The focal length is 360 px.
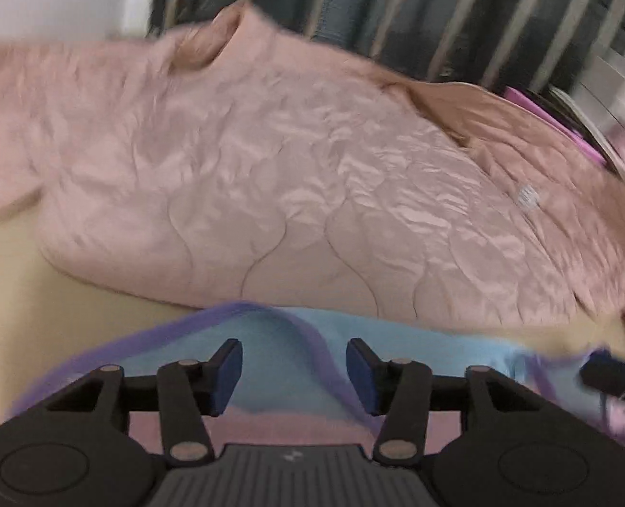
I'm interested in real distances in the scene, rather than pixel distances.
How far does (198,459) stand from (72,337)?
0.15m

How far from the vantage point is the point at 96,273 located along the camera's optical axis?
18.3cm

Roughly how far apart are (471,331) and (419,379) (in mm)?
189

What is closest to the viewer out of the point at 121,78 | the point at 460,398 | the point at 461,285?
the point at 460,398

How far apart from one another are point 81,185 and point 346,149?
27.2 cm

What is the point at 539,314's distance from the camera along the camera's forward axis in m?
0.29

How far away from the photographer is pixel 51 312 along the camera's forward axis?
0.522 ft

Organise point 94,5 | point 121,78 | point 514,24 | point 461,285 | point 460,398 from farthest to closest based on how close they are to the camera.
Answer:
point 514,24
point 94,5
point 121,78
point 461,285
point 460,398

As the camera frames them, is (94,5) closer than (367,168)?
No

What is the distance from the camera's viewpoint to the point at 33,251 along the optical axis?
0.586 ft

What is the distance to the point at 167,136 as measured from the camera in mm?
287

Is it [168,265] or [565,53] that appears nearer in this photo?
[168,265]

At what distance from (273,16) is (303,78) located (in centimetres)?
18.2

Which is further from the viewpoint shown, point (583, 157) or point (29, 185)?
point (583, 157)

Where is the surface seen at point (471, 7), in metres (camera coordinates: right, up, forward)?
(0.374, 0.568, 0.621)

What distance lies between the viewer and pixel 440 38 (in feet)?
1.99

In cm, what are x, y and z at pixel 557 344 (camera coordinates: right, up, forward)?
(23.9, -8.7, 27.9)

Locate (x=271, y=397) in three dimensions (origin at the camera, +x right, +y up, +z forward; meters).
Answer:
(-0.021, -0.074, 0.172)

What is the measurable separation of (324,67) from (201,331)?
1.843ft

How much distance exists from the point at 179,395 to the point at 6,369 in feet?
0.45

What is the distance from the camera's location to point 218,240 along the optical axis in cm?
22.3

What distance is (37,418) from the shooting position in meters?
0.06

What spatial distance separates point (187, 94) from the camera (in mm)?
369
